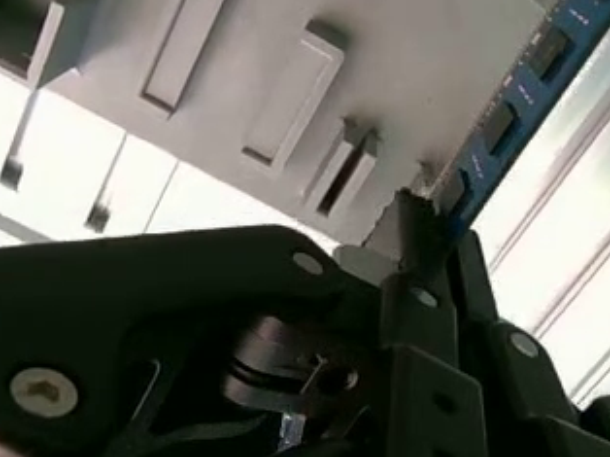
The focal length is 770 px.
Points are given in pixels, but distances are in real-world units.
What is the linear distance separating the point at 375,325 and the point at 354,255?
2.2 cm

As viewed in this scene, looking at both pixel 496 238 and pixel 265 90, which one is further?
pixel 496 238

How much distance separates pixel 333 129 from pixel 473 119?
2.17 inches

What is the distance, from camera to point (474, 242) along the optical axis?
0.522 feet

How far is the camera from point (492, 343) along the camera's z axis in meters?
0.125

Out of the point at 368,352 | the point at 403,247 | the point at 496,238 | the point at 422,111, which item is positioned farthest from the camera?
the point at 496,238

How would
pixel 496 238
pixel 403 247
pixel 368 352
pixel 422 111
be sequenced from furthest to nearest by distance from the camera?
pixel 496 238, pixel 422 111, pixel 403 247, pixel 368 352

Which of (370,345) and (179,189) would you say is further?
(179,189)

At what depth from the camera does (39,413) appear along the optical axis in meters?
0.074

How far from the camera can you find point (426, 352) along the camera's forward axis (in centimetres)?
10.2

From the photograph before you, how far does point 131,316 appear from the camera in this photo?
0.301 ft

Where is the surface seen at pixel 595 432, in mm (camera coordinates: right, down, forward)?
(46, 32, 116)

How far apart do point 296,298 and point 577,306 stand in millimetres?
264

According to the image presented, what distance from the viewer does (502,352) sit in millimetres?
122

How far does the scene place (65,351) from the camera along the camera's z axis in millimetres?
82

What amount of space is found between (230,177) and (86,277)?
0.232m

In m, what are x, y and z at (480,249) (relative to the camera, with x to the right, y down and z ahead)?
(0.036, 0.004, 0.158)

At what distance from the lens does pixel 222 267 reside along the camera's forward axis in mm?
108

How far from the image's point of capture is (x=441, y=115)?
0.305m

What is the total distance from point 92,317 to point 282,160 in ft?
0.733

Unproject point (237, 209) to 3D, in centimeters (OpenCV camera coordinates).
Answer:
(-2.8, -0.8, 33.8)

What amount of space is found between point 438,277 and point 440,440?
0.168 feet

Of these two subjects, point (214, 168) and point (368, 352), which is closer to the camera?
point (368, 352)
